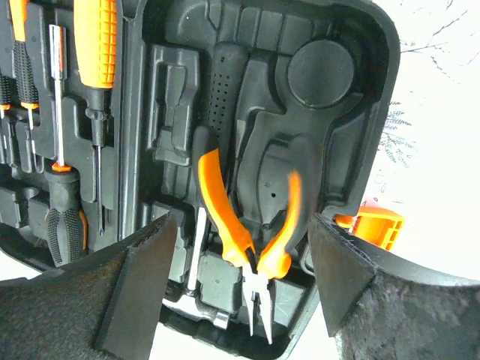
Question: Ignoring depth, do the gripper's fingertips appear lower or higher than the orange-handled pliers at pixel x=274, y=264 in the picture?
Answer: higher

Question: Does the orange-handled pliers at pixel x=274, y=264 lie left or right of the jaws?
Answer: right

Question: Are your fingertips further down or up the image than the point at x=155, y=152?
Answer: down

